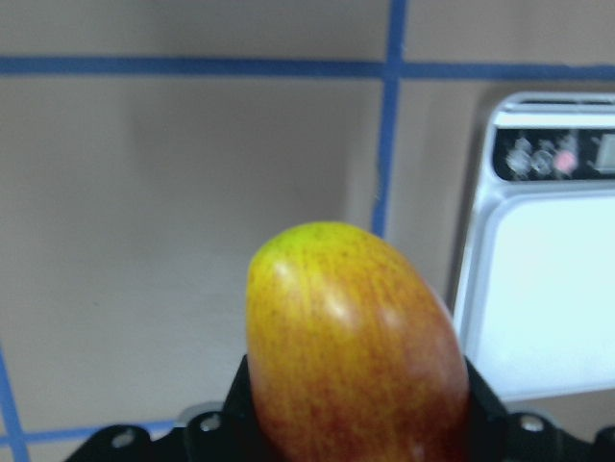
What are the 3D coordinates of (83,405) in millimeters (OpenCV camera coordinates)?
(-148, 113, 290)

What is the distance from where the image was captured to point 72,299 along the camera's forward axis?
0.872 ft

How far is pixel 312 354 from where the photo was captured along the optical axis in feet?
0.381

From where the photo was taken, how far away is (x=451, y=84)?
26.0cm

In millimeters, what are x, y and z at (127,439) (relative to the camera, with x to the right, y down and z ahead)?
(-42, 47, 102)

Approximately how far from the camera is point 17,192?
23.9 centimetres

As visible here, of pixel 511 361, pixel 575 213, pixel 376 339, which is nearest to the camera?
pixel 376 339

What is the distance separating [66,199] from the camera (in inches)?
9.64

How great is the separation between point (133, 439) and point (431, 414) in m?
0.073

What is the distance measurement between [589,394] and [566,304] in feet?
0.362

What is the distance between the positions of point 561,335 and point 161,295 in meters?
0.276

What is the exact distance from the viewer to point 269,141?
25.4 centimetres

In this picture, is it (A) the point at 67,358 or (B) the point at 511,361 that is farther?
(B) the point at 511,361

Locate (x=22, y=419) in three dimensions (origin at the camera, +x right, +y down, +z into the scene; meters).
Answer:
(-0.185, 0.120, 0.286)

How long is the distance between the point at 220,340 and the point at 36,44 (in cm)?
19.3

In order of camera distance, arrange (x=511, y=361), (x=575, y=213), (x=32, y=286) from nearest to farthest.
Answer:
(x=32, y=286) → (x=575, y=213) → (x=511, y=361)

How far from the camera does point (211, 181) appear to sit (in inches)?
10.08

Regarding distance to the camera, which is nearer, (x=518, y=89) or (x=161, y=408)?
(x=518, y=89)

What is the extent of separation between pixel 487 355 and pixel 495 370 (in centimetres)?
1.7

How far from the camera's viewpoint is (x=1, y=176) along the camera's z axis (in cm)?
23.5

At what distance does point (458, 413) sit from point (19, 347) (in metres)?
0.264

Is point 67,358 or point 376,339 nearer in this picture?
point 376,339

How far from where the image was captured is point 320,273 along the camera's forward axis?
12.6 cm
